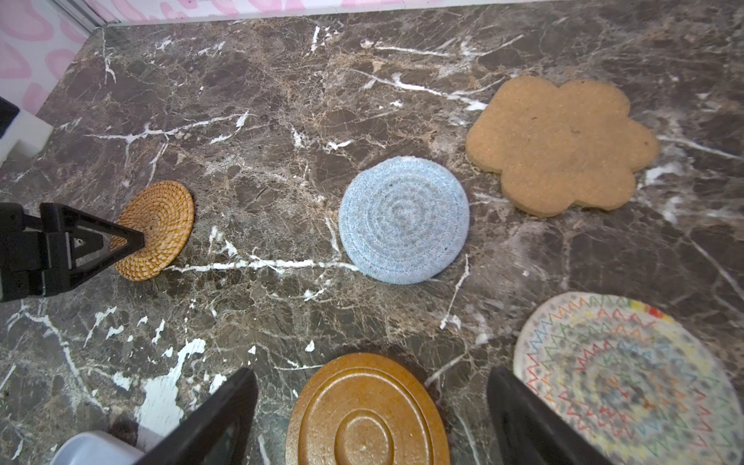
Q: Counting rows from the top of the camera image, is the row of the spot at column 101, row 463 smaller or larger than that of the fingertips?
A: larger
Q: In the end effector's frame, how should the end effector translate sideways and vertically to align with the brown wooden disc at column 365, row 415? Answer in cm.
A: left 0.1 cm, then down 9.8 cm
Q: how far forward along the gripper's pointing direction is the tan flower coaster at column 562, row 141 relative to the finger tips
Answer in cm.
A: around 14.8 cm
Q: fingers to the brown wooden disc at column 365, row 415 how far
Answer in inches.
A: around 4.3 in
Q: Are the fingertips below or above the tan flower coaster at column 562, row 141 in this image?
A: below
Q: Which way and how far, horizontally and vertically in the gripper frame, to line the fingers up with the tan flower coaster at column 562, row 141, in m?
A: right 0.152 m, then up 0.055 m
